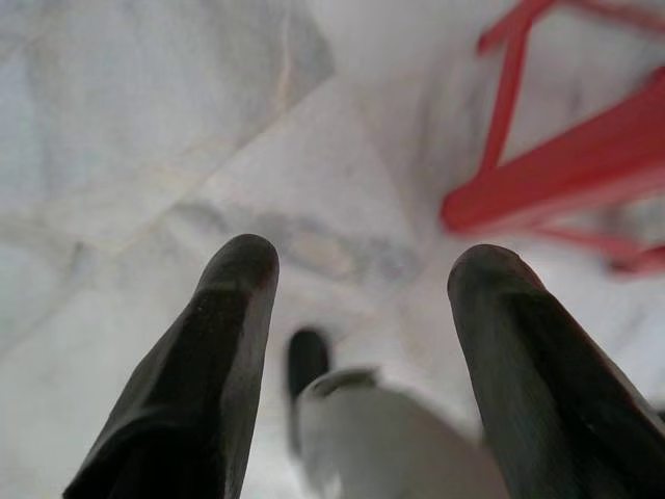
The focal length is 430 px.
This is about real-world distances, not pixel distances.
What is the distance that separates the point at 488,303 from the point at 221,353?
2.06 inches

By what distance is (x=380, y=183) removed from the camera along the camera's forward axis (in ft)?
2.159

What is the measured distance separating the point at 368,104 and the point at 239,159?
8.57 inches

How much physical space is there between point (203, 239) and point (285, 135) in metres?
0.202

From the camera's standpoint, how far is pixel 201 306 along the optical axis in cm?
7.1

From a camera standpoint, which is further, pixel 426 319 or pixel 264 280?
pixel 426 319

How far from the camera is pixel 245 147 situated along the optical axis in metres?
0.649

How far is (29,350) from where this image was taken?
2.032ft

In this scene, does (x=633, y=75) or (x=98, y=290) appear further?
(x=633, y=75)

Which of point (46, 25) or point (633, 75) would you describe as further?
point (633, 75)

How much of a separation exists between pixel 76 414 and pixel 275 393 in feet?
0.959

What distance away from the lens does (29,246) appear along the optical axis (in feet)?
2.050

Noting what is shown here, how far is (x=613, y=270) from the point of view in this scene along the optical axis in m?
0.677

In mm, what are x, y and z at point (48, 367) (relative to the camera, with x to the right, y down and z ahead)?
(-417, 171, 621)

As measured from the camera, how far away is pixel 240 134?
0.649 meters

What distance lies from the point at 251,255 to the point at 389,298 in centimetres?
57.0

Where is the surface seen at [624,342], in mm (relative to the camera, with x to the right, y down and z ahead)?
(468, 146, 673)

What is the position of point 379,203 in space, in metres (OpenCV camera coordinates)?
(0.072, -0.074, 0.657)

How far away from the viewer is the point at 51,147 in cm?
63.3

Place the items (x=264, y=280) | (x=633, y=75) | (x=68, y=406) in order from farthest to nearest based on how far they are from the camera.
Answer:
(x=633, y=75) → (x=68, y=406) → (x=264, y=280)

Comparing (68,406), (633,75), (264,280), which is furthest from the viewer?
(633,75)

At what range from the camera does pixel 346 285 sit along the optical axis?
25.56 inches

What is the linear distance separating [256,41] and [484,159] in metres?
0.391
